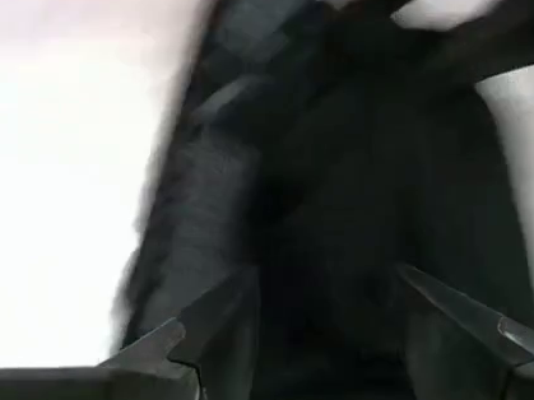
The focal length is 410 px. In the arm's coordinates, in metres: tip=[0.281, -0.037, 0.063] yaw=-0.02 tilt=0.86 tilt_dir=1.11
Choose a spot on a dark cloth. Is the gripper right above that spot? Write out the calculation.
Dark cloth: at (385, 172)
Spot straight below the gripper: (239, 321)
Offset right in the picture ~ 0.074 m
Offset up in the picture ~ 0.080 m
Picture right, in the arm's axes = (cos(yaw), sin(yaw)) = (cos(-0.02), sin(-0.02)) = (1.000, -0.020)
Picture up, in the arm's axes = (-sin(yaw), cos(yaw)) = (0.020, 1.000)
Move = offset right * picture right + offset up * picture up = 0.074 * (1.000, -0.020) + 0.080 * (0.020, 1.000) = (0.076, 0.079) m
Target = tip + move = (0.281, -0.037) + (0.076, 0.079) = (0.357, 0.042) m
Length of the move = sqrt(0.076**2 + 0.079**2) = 0.110 m
Lined up (within 0.02 m)? 0.110 >= 0.02, so no
